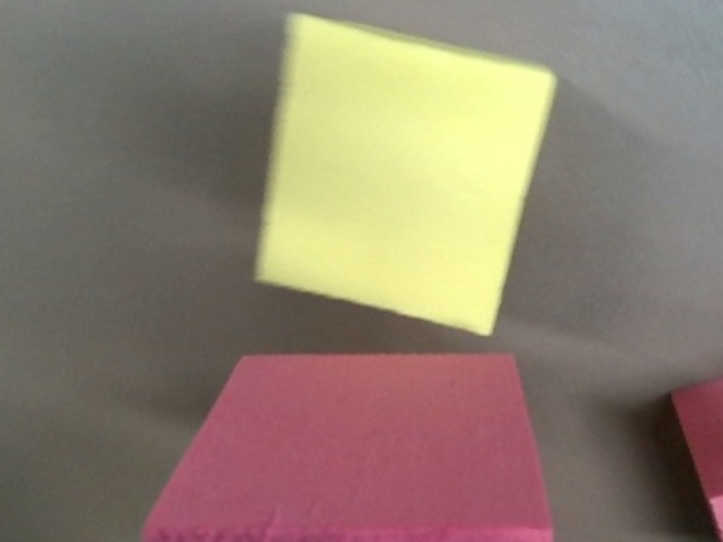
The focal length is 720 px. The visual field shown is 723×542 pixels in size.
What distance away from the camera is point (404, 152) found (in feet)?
0.53

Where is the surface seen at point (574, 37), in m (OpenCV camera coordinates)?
(0.061, -0.067, 0.201)

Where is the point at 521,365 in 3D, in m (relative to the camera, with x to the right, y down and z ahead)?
(0.054, 0.032, 0.235)

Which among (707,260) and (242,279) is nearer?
(707,260)

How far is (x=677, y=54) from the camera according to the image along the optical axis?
19.6 cm

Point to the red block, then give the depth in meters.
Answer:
[353,511], 0.103 meters

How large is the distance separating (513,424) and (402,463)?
0.88 inches

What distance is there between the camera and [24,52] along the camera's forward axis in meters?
0.24

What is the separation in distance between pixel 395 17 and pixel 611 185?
0.266 feet

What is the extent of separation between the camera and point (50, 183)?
251mm

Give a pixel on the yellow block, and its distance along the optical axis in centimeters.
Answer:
(402, 174), 16.3 centimeters

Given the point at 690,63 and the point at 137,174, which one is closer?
the point at 690,63

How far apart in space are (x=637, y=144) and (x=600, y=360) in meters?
0.07

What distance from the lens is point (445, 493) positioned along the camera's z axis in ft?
0.35

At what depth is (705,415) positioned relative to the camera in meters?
0.21

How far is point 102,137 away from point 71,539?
0.17 metres

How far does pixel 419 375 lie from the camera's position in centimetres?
14.1

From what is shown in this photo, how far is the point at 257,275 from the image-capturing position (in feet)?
0.80

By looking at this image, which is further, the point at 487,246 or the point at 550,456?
the point at 550,456
